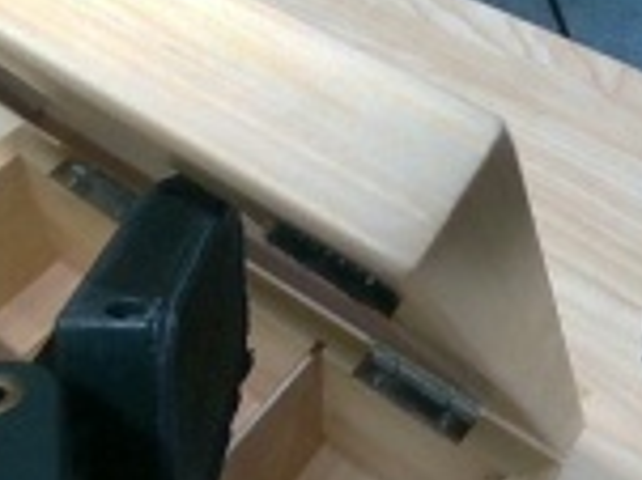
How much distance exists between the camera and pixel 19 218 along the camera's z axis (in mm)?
357

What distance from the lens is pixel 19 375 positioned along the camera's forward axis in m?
0.070

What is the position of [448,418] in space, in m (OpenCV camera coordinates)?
(0.038, 0.052, 0.272)

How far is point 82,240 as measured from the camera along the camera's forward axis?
13.98 inches

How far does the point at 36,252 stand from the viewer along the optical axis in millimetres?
373

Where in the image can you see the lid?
[99, 48]

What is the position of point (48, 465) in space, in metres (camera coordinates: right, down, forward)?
(-0.017, 0.014, 0.061)

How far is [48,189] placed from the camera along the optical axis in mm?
344

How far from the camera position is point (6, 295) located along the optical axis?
37.3 cm

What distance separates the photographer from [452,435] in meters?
0.270

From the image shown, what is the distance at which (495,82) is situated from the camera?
469 millimetres
